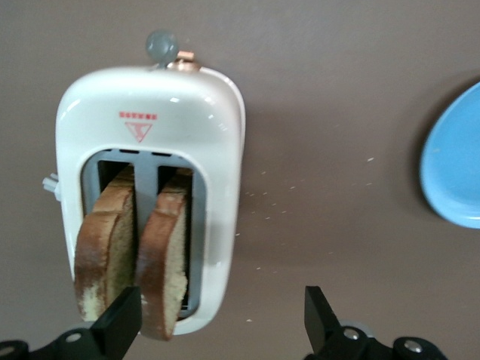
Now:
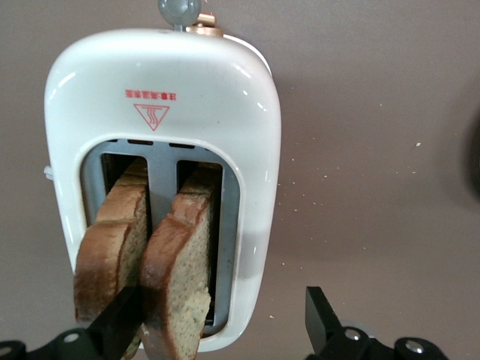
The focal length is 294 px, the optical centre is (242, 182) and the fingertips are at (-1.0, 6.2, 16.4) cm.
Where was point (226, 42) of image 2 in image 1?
[196, 77]
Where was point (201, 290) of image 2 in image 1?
[179, 273]
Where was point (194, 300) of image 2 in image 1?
[175, 279]
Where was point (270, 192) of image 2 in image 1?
[232, 192]
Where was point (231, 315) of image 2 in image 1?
[202, 298]
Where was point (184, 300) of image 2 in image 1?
[170, 276]
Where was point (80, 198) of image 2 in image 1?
[79, 196]
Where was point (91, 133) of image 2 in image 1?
[91, 145]
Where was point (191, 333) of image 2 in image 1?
[172, 309]
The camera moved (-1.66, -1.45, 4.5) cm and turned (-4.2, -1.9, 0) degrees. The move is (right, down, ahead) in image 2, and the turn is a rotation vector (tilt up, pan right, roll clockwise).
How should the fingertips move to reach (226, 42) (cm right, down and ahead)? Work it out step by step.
Same point in image 1: (196, 77)
Lens distortion: small
With the camera's turn undone = (196, 77) rotated by (4.2, 1.9, 0) degrees = (205, 53)
Parallax in x = 205 - 226 = -21 px
Pixels from centre = 205 - 242 = -37 px
Depth = (focal length * move right - pixels from centre * move ahead) / parallax = (294 * (-1.66) - (-37) * 4.5) / (-21) = (-488.04 - (-166.5)) / (-21) = -321.54 / (-21) = 15.3 cm
Right of the camera = (x - centre x) * depth / focal length = (226 - 242) * 15.3 / 294 = -0.8 cm
Down from the camera = (y - centre y) * depth / focal length = (42 - 182) * 15.3 / 294 = -7.3 cm
Offset = (right, down, depth) - fingertips = (-0.8, -7.3, 15.3) - (-1.0, 6.2, 16.4) = (0.2, -13.5, -1.1) cm
Between the fingers? no
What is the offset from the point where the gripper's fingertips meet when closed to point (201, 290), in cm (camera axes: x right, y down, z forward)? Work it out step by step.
Same point in image 1: (179, 273)
Lens distortion: small
With the camera's turn undone = (179, 273) rotated by (4.2, 1.9, 0) degrees = (190, 249)
Parallax in y = 249 - 290 = -41 px
Pixels from centre = 249 - 182 = 67 px
Depth = (focal length * move down - pixels from centre * move ahead) / parallax = (294 * (-1.45) - 67 * 4.5) / (-41) = (-426.3 - 301.5) / (-41) = -727.8 / (-41) = 17.8 cm
Right of the camera = (x - centre x) * depth / focal length = (201 - 242) * 17.8 / 294 = -2.5 cm
Down from the camera = (y - centre y) * depth / focal length = (290 - 182) * 17.8 / 294 = 6.5 cm
Offset = (right, down, depth) - fingertips = (-2.5, 6.5, 17.8) - (-1.0, 6.2, 16.4) = (-1.5, 0.3, 1.4) cm
Between the fingers? maybe
